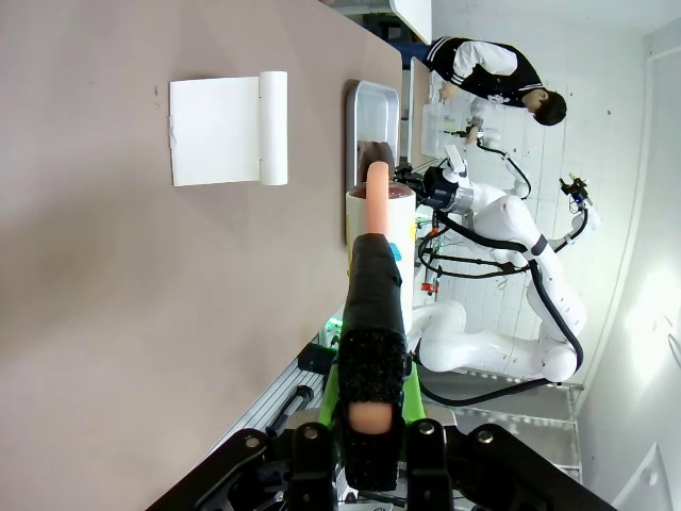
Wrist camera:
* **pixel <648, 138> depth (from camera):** 280.6cm.
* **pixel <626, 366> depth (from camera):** 274.1cm.
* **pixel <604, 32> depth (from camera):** 265.2cm.
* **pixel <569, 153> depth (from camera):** 325.7cm.
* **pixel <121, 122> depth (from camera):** 26.6cm.
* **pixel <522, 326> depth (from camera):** 407.3cm.
